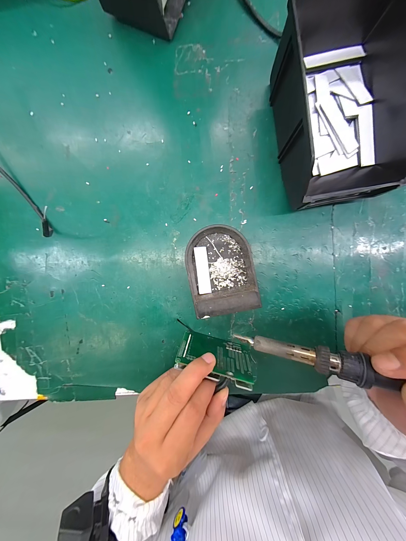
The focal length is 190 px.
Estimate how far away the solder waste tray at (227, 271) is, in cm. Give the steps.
Edge pixels: (211, 225), (228, 314)
Real span ≈ 10.7 cm
Apparent span = √((228 - 211)² + (314 - 225)²) = 91 px
Depth = focal length × real span / apparent span = 190 × 10.7 / 91 = 22.3 cm
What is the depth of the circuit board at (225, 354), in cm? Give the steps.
Edge pixels: (179, 346), (256, 371)
Real span ≈ 9.2 cm
Apparent span = √((256 - 179)² + (371 - 346)²) = 81 px
Depth = focal length × real span / apparent span = 190 × 9.2 / 81 = 21.6 cm
